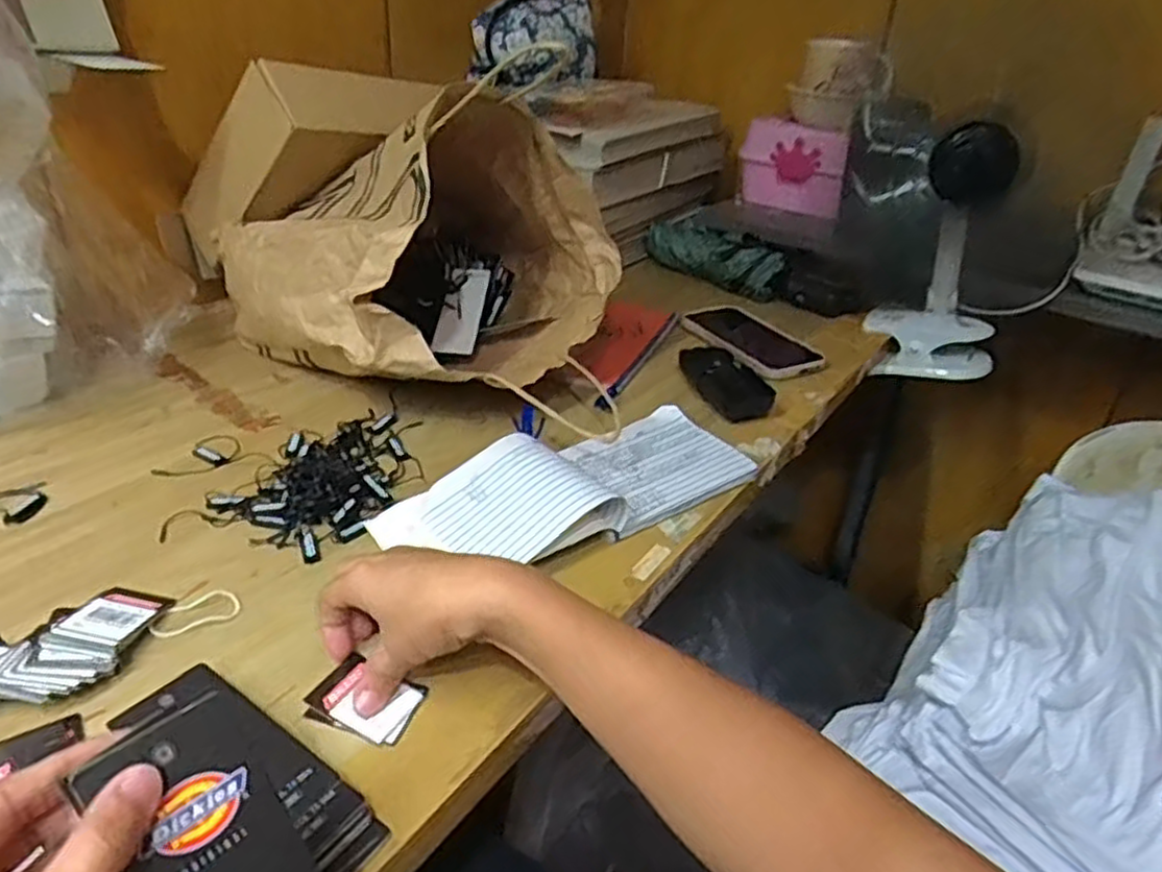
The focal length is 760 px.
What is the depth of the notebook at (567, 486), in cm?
53.5
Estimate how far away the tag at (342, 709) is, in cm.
39.0
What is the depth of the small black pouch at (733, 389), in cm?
69.7
